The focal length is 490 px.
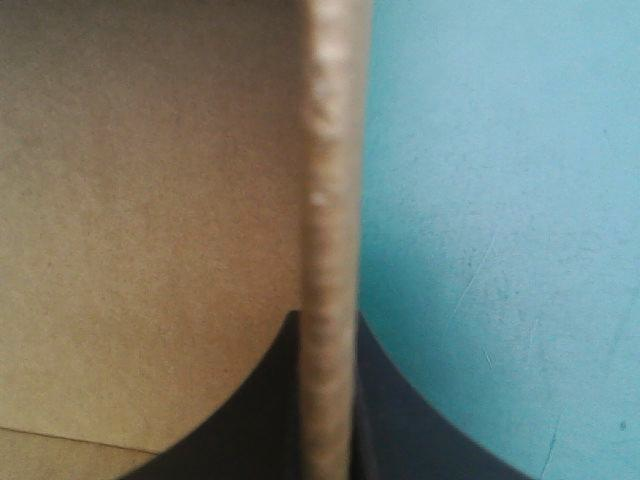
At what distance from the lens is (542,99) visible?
1.092 ft

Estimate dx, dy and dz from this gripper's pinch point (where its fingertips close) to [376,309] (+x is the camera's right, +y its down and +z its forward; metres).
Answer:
(0.037, 0.029, 0.205)

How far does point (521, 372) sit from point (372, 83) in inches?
8.74

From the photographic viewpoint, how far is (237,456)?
0.209 ft

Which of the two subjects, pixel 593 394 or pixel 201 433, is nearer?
pixel 201 433

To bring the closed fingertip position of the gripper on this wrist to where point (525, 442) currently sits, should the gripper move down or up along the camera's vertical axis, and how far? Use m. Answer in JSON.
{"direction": "down", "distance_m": 0.097}

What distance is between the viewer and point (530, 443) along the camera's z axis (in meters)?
0.283

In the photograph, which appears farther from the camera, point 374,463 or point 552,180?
point 552,180

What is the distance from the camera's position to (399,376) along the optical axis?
8.9 centimetres

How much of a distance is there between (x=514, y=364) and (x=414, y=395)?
24.3cm

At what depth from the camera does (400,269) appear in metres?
0.330

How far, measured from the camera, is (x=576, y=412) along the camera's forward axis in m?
0.281

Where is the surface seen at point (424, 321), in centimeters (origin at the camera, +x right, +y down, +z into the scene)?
(6.8, 6.7, 31.7)

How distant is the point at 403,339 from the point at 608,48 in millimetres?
234

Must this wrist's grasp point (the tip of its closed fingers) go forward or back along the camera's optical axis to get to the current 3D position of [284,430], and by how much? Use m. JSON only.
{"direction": "back", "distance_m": 0.051}

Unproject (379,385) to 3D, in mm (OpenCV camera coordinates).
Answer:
(10, 29, 85)

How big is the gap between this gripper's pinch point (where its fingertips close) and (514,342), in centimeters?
21.7

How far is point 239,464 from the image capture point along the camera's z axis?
0.061 m

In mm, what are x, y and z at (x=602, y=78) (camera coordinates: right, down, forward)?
(185, -90, 325)

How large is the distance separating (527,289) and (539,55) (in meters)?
0.161

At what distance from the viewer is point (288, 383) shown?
85mm

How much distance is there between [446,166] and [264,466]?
30.1cm

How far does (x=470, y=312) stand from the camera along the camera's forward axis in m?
0.311

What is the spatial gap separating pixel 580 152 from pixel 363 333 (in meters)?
0.271

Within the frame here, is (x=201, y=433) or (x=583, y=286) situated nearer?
(x=201, y=433)
